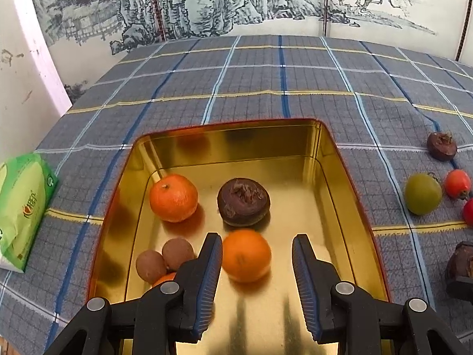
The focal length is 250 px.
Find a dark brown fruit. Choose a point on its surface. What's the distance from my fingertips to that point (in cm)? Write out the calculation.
Where the fingertips would meet: at (255, 240), depth ≈ 13.1 cm
Dark brown fruit: at (242, 200), depth ≈ 19.3 cm
Forward = object depth − fingertip depth = 19.3 − 13.1 = 6.2 cm
Right of the fingertips ≈ -1.0 cm
Down from the fingertips ≈ -1.6 cm
Total distance = √(forward² + right² + down²) = √(6.2² + (-1.0)² + (-1.6)²) = 6.5 cm
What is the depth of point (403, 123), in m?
0.291
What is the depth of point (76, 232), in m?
0.203
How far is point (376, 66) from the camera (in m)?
0.426
